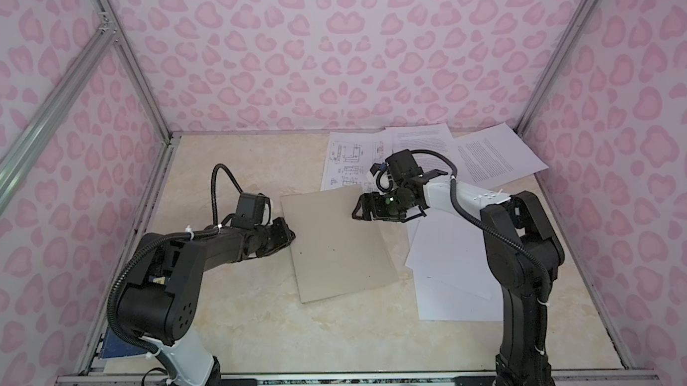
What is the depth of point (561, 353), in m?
0.810
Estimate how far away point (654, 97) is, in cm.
78.0
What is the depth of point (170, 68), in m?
1.083
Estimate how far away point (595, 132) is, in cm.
94.8
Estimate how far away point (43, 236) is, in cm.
75.1
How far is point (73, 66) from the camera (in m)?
0.822
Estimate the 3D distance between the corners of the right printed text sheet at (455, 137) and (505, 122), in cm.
19.3
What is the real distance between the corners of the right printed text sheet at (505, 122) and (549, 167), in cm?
20.5
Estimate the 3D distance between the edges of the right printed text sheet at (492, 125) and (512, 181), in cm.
21.6
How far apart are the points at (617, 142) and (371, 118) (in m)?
0.651
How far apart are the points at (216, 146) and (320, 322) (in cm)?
64.4
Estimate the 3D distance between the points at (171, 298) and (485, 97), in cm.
105.6
